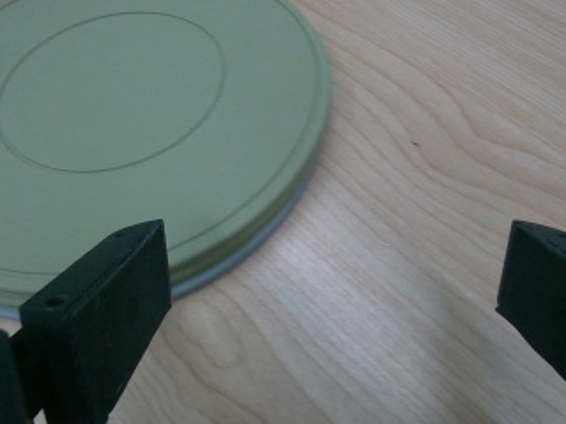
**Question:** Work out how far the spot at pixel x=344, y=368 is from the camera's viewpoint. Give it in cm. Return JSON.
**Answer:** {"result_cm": 10.9}

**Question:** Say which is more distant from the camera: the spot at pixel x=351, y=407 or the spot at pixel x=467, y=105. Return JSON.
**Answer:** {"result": "spot at pixel x=467, y=105"}

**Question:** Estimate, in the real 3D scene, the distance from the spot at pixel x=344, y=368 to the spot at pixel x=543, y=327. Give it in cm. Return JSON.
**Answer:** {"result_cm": 5.4}

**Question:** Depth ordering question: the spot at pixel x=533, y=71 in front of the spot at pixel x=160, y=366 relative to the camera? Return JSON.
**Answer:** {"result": false}

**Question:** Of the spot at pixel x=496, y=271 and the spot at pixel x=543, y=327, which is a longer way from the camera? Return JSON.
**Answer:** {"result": "spot at pixel x=496, y=271"}

